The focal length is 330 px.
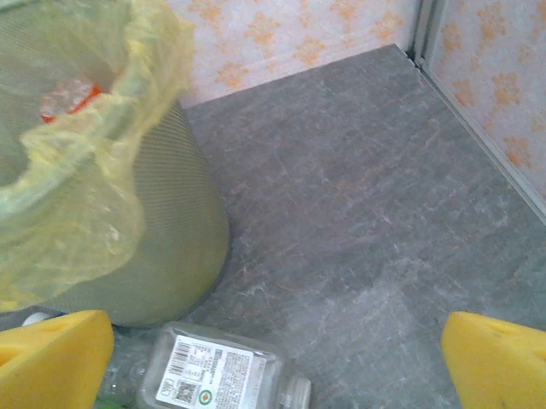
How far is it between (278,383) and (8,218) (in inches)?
10.16

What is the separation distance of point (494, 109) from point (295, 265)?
15.30 inches

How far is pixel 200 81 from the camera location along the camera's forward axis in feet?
1.896

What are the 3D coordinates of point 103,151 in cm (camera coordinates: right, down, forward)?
(-9.1, -2.7, 17.5)

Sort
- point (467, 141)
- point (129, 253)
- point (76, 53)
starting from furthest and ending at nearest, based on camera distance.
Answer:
point (467, 141) > point (76, 53) > point (129, 253)

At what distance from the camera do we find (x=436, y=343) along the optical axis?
0.347 metres

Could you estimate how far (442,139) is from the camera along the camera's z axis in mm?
482

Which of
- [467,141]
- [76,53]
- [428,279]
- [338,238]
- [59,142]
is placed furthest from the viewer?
[467,141]

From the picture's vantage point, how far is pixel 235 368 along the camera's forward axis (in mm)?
319

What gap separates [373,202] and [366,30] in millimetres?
331

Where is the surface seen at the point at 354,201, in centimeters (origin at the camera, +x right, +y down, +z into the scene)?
(10.6, 0.0, 45.2)

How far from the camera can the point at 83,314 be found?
0.085m

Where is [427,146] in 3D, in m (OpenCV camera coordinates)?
(0.219, -0.079, 0.479)

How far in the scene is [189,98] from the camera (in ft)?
1.964

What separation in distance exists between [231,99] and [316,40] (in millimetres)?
179

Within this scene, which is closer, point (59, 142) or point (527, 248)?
point (59, 142)

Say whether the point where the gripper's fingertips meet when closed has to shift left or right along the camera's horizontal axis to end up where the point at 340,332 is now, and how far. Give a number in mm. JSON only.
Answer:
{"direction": "right", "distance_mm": 71}

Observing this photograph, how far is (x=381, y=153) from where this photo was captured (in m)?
0.487

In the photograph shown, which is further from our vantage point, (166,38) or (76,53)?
(76,53)

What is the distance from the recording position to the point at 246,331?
0.386 meters

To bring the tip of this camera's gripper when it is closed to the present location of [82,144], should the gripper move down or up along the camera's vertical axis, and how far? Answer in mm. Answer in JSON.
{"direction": "up", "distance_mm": 65}

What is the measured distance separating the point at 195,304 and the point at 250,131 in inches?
11.44

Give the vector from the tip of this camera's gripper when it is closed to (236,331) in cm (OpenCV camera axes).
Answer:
(-4.7, 11.6, 29.5)

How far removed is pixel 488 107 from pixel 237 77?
1.354ft

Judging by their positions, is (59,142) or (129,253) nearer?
(59,142)

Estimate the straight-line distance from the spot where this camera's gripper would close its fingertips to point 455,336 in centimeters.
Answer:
4.8

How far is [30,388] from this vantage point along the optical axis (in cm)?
6.5
